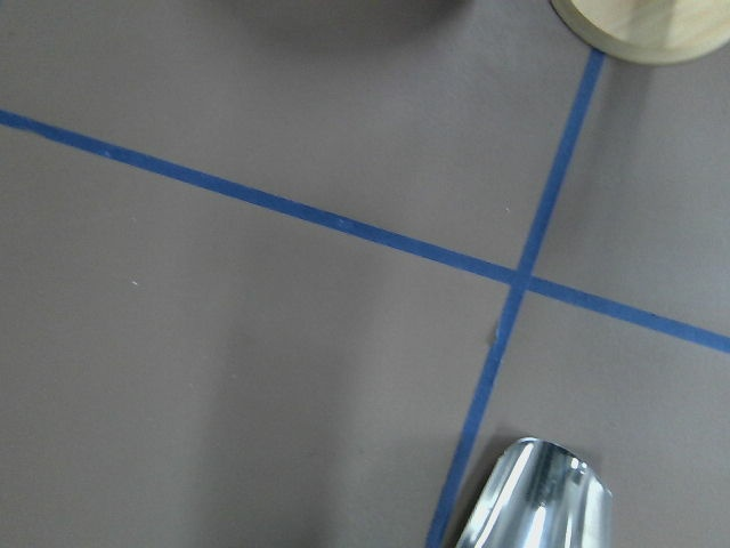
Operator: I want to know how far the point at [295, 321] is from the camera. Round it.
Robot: Depth: 35 cm.
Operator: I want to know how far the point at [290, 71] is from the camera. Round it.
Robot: Depth: 35 cm.
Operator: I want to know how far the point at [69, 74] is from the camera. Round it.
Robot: Depth: 36 cm.
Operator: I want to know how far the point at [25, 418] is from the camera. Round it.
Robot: Depth: 36 cm.
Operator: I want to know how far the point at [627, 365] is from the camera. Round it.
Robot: Depth: 34 cm.
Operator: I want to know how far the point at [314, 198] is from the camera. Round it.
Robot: Depth: 35 cm.
